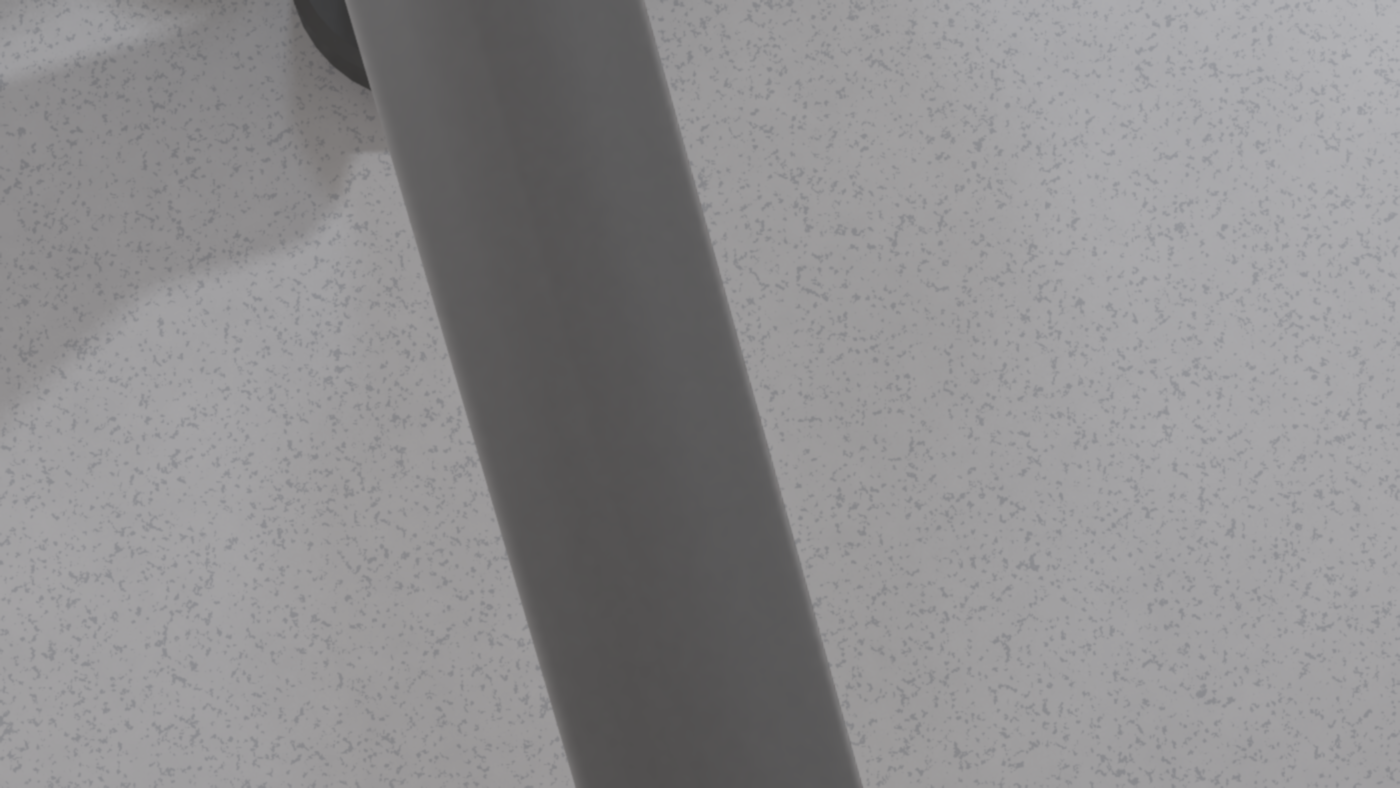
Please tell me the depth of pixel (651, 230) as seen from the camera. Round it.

It's roughly 0.8 m from the lens.

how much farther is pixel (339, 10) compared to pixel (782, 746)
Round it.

Something like 0.5 m.

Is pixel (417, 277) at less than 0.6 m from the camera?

no

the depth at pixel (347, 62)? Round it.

1.3 m, roughly.

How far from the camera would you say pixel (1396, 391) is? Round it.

Approximately 1.3 m.

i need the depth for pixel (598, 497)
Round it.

It's about 0.8 m away.

